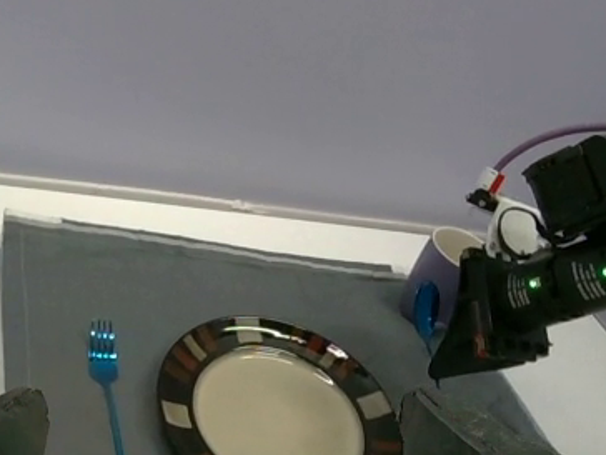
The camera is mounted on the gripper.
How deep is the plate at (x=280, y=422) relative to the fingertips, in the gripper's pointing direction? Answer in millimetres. 208
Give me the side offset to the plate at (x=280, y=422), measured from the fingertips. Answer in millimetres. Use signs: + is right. +33
